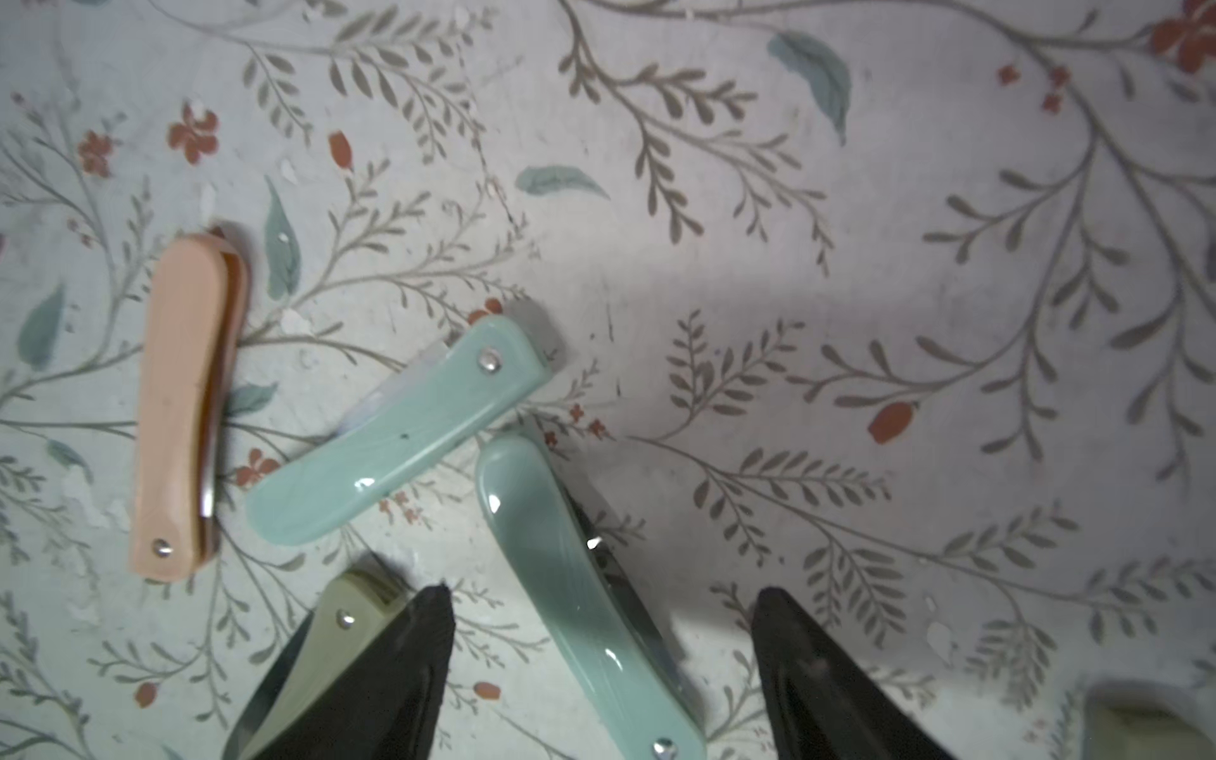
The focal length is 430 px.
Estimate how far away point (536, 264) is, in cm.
11.4
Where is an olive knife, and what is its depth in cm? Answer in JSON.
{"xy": [336, 632], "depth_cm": 12.3}
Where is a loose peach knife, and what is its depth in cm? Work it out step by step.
Location: (180, 407)
Opposite edges: (162, 582), (207, 233)
Span in pixels = √((207 − 162)² + (582 − 233)²) = 352 px
True span ≈ 10.2 cm
Distance from the camera = focal length × true span / span in pixels = 430 × 10.2 / 352 = 12.5 cm
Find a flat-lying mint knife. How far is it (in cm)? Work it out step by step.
Location: (574, 579)
Opposite edges: (547, 628), (629, 580)
Span in pixels = √((629 − 547)² + (628 − 580)²) = 95 px
True span ≈ 2.4 cm
Distance from the camera = focal length × true span / span in pixels = 430 × 2.4 / 95 = 10.9 cm
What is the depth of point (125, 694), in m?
0.15
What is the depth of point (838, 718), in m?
0.07
